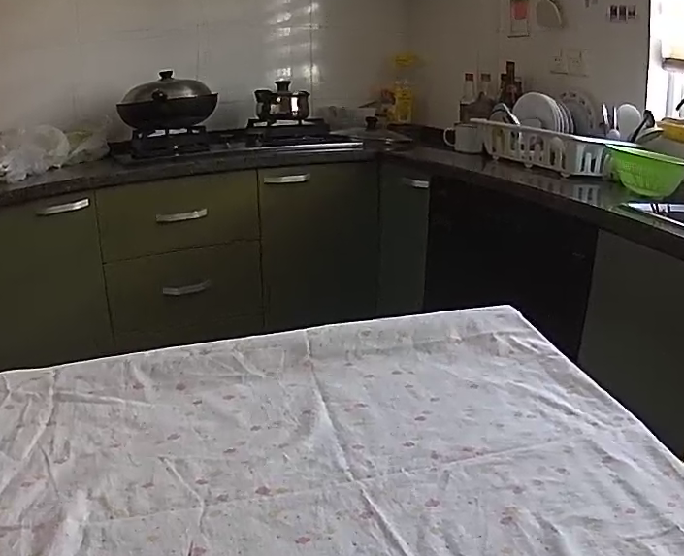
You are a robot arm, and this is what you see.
Q: What's the depth of the surface at (184,26) in this frame? (Unit: metres)
A: 1.96 m.
Q: Estimate depth: the surface at (98,435). (Unit: metres)
A: 0.47 m.
Q: Let me know the depth of the surface at (255,243). (Unit: metres)
A: 1.76 m.
Q: Give me the depth of the surface at (74,90). (Unit: metres)
A: 1.85 m.
